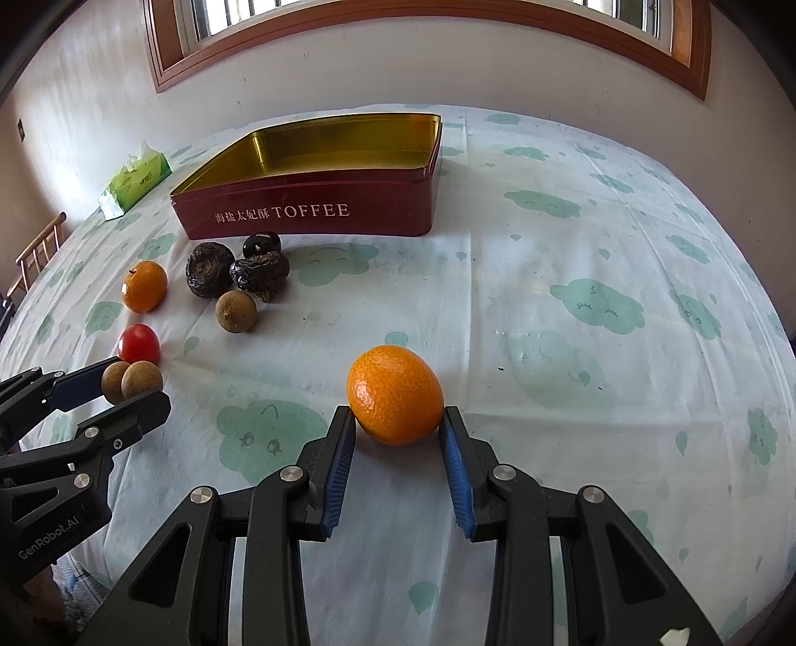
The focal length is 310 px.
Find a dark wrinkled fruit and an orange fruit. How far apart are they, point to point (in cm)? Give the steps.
Dark wrinkled fruit: at (208, 263), depth ≈ 17.3 cm
Orange fruit: at (393, 393), depth ≈ 10.4 cm
Gap across the image ≈ 14.2 cm
Depth gap = 17.3 − 10.4 = 6.9 cm
Distance = √(gap across the image² + depth gap²) = √(14.2² + 6.9²) = 15.8 cm
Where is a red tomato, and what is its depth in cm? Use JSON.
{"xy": [139, 344], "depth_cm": 13.7}
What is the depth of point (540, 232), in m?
0.206
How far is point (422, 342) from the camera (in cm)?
15.3
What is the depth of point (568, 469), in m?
0.110
